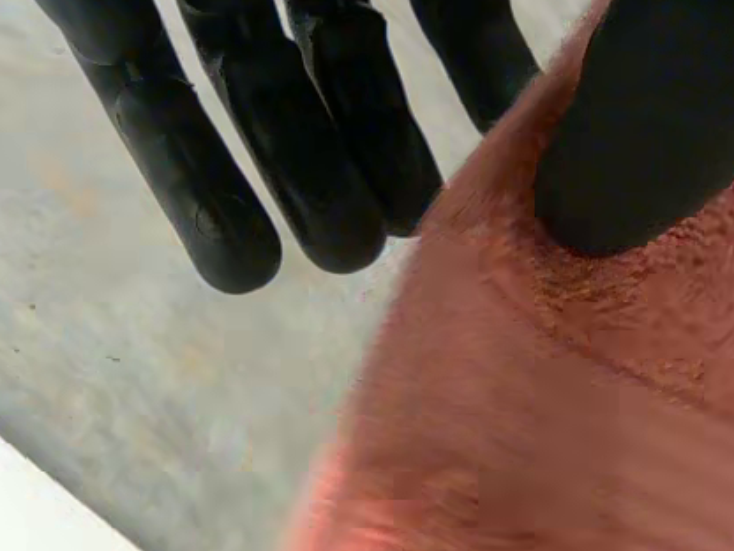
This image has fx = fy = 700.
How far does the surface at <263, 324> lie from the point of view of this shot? about 0.693 meters
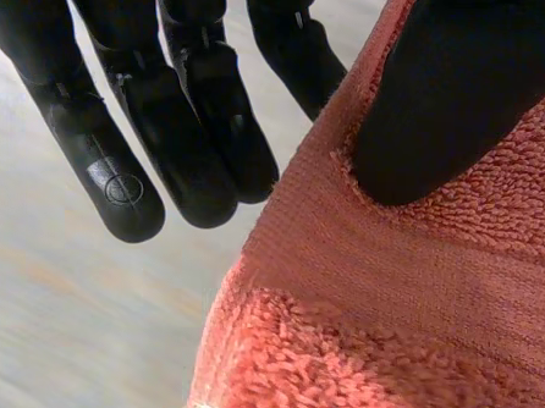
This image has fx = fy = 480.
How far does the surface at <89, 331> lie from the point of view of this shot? about 0.481 meters
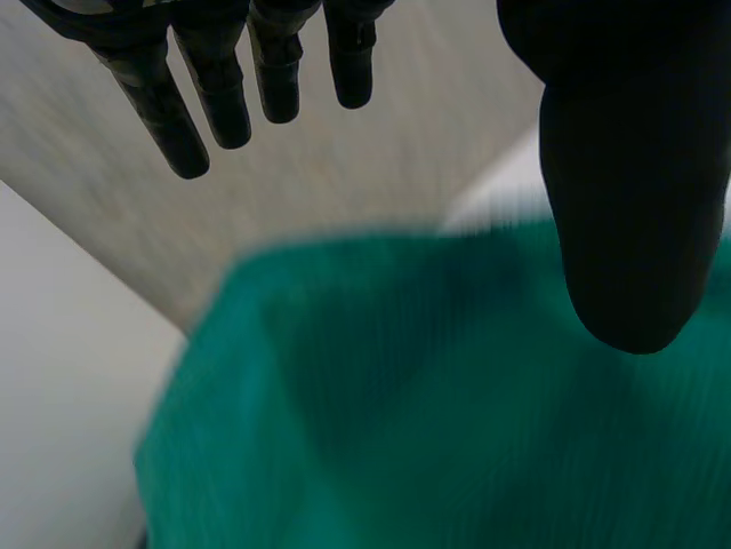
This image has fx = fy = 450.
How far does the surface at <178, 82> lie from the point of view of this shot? about 0.487 meters
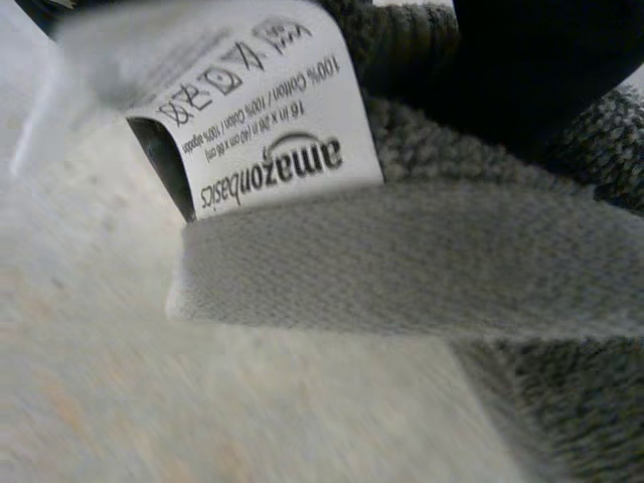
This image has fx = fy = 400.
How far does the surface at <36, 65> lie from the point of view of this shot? about 0.697 meters
